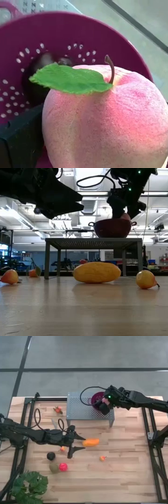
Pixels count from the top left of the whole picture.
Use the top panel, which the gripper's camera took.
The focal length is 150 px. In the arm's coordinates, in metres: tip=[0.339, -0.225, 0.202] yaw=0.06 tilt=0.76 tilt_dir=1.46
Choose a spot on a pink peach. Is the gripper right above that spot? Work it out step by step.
Pink peach: pixel (107, 123)
Where the gripper would land: (107, 109)
Offset right in the picture ≈ -0.009 m
Offset up in the picture ≈ -0.014 m
Picture right, in the arm's axes = (cos(yaw), sin(yaw)) = (cos(0.06), sin(0.06)) = (0.998, 0.060)
Picture up, in the arm's axes = (-sin(yaw), cos(yaw)) = (-0.060, 0.998)
Move = offset right × picture right + offset up × picture up = -0.009 × (0.998, 0.060) + (-0.014) × (-0.060, 0.998) = (-0.008, -0.015) m
New position = tip + move = (0.339, -0.225) + (-0.008, -0.015) = (0.331, -0.240) m
Distance to move = √((-0.008)² + (-0.015)²) = 0.017 m
Lined up (within 0.02 m)? 0.017 < 0.02, so yes
